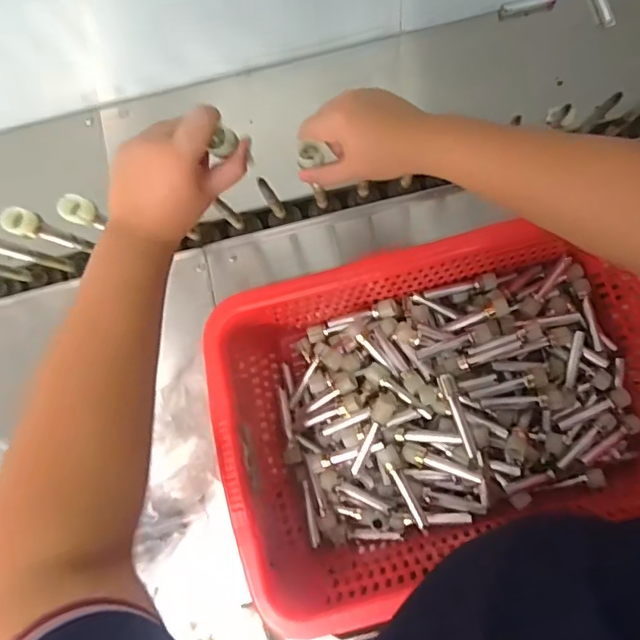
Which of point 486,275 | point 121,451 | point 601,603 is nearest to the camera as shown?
point 601,603

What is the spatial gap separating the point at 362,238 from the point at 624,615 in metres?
0.544

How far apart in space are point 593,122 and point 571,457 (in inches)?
15.84

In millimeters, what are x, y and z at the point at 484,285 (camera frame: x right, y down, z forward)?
(214, -45, 692)

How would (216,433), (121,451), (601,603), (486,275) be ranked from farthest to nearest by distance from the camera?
(486,275) > (216,433) > (121,451) > (601,603)

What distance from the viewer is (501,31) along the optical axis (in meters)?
0.643

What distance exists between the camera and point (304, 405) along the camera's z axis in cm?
75.4

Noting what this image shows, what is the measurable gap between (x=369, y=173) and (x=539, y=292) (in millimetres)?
337

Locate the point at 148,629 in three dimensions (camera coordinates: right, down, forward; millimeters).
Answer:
(-92, 166, 325)

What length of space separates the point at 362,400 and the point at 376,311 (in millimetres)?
113

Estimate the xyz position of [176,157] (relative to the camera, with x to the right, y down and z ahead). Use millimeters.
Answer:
(-104, -119, 390)

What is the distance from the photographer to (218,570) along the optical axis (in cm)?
77.8

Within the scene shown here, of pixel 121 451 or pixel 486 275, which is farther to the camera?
pixel 486 275

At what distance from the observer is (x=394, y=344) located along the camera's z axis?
70.2 centimetres

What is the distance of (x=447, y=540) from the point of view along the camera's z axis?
2.120 feet

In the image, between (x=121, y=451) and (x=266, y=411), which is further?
(x=266, y=411)

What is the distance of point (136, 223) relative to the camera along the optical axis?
395 mm

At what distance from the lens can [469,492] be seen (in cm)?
68.2

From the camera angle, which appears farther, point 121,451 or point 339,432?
point 339,432

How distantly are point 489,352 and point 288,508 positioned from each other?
1.016 ft

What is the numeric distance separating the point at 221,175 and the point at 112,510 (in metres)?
0.245

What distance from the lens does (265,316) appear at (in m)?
0.663

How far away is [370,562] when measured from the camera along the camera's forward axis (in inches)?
26.15
